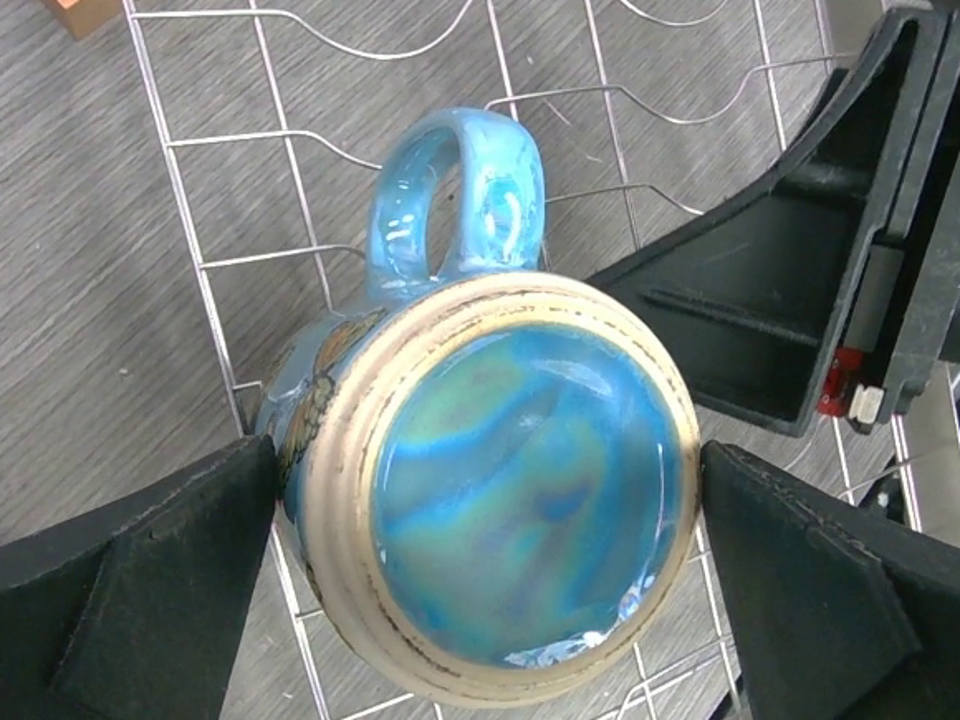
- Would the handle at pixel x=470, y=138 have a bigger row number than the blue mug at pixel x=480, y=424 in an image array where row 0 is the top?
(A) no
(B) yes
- (A)
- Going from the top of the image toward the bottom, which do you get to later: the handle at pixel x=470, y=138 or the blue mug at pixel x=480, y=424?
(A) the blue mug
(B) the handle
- (A)
